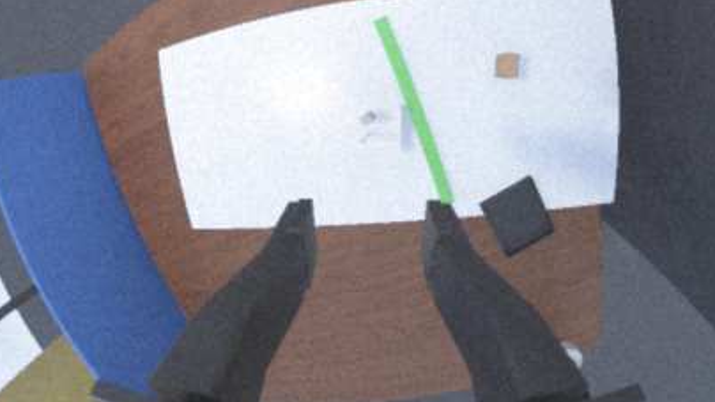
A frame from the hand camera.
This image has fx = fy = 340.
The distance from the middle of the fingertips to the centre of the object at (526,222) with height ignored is 19 centimeters.
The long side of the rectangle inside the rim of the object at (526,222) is 9 centimeters.
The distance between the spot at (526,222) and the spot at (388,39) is 29 centimeters.
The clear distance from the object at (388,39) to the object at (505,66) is 9 centimeters.
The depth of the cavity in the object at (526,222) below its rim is 1 centimeter.
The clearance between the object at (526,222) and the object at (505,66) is 12 centimeters.
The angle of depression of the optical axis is 68 degrees.
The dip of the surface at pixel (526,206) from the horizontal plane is 0 degrees.
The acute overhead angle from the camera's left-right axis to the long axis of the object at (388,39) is 68 degrees.
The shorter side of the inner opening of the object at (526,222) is 7 centimeters.
